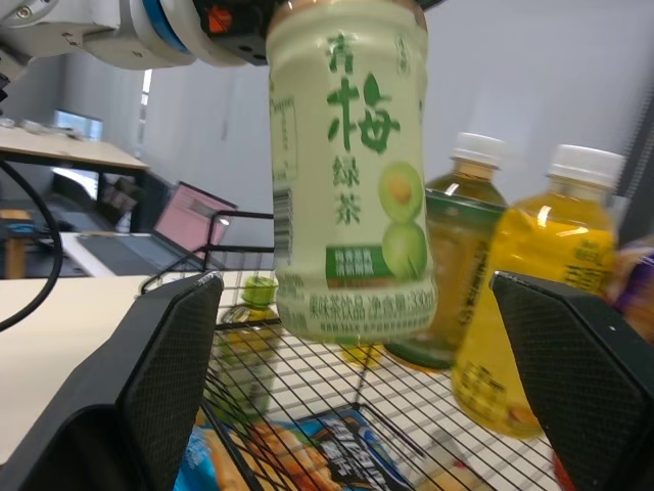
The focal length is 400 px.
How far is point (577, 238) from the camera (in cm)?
18.2
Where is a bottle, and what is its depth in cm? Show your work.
Location: (353, 258)
Edges: (273, 174), (422, 169)
Apparent span = √((422 − 273)² + (174 − 169)²) = 149 px
True span ≈ 5.0 cm
Depth = focal length × true span ÷ apparent span = 400 × 5.0 ÷ 149 = 13.4 cm
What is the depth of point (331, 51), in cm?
12.1
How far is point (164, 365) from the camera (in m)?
0.067
